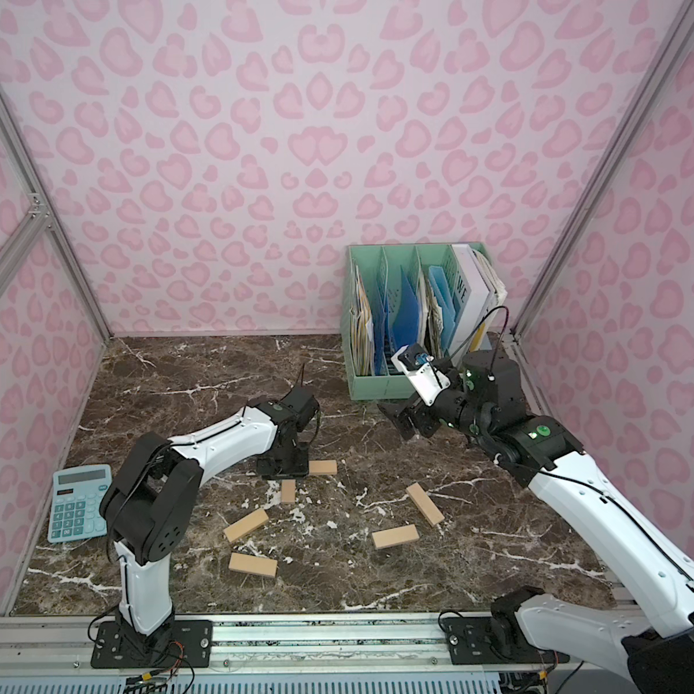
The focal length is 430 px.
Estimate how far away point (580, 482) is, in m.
0.478
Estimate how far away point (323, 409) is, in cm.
106.9
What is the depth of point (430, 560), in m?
0.840
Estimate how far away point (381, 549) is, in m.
0.853
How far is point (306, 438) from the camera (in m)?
1.018
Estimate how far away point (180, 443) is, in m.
0.539
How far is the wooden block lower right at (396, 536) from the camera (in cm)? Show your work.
Edges: (373, 541), (418, 532)
True span ≈ 9.5 cm
Span in pixels = sqrt((418 - 373)^2 + (541 - 532)^2) = 46 px
Distance = focal length * true span / span in pixels = 430 * 9.5 / 46 = 88.8 cm
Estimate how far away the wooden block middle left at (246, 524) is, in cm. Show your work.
Edges: (225, 536), (266, 513)
True span ≈ 9.2 cm
Span in pixels = sqrt((266 - 225)^2 + (536 - 513)^2) = 47 px
Distance = focal length * true span / span in pixels = 430 * 9.2 / 47 = 84.2 cm
